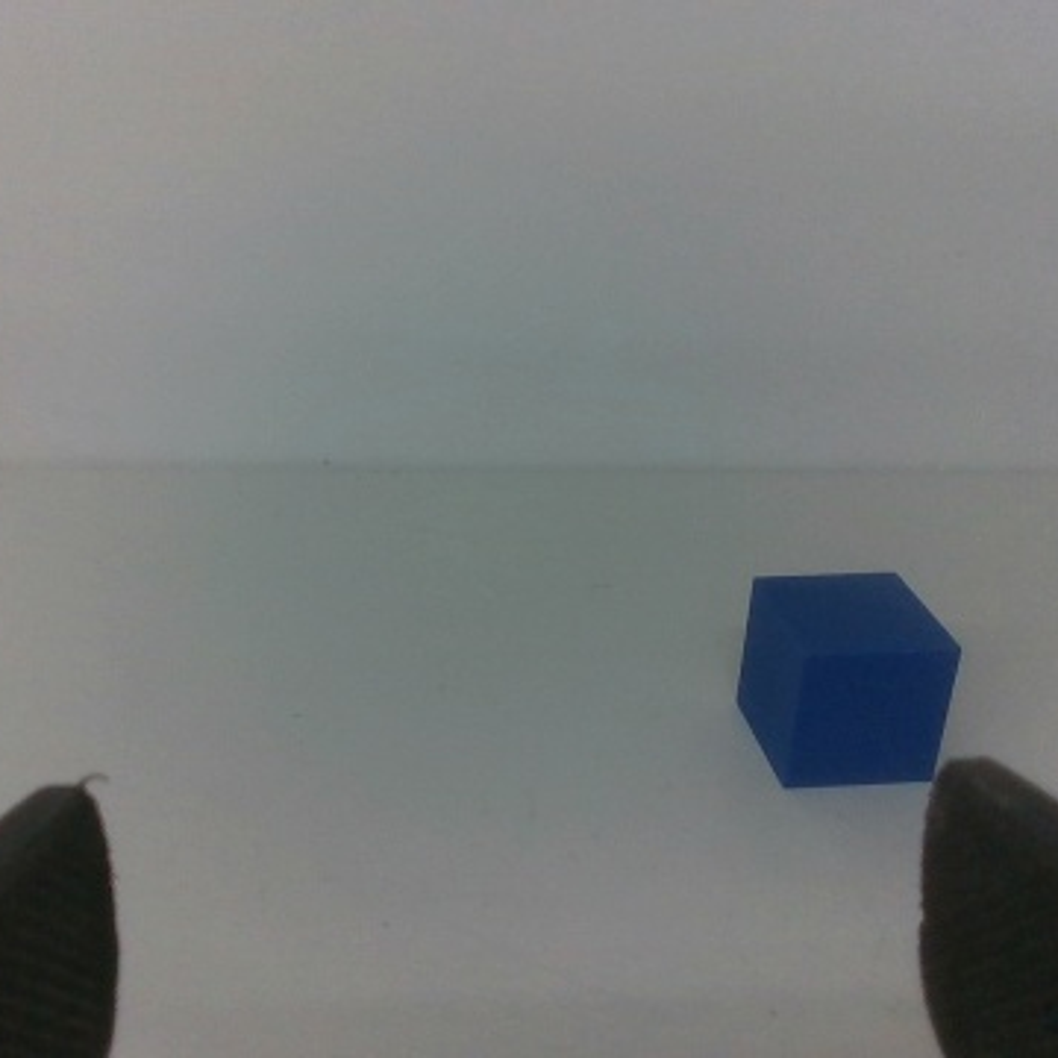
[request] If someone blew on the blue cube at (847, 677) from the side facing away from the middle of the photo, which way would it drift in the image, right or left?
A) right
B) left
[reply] B)
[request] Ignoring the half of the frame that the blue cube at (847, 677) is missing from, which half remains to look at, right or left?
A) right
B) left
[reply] A)
